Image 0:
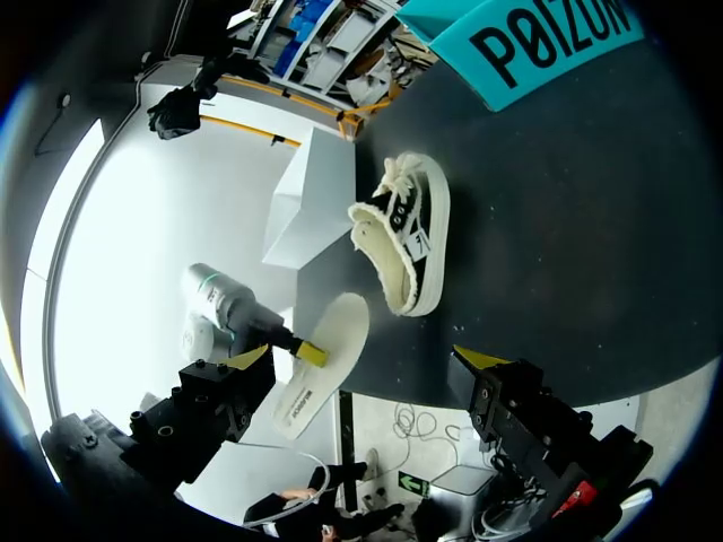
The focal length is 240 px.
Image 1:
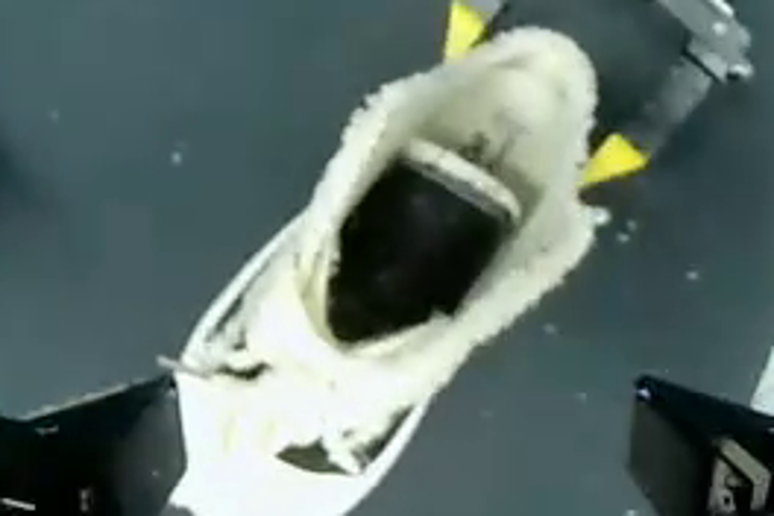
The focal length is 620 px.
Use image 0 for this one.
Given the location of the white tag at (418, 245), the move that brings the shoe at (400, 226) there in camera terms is 25 mm to the right, 23 mm down and 10 mm forward.
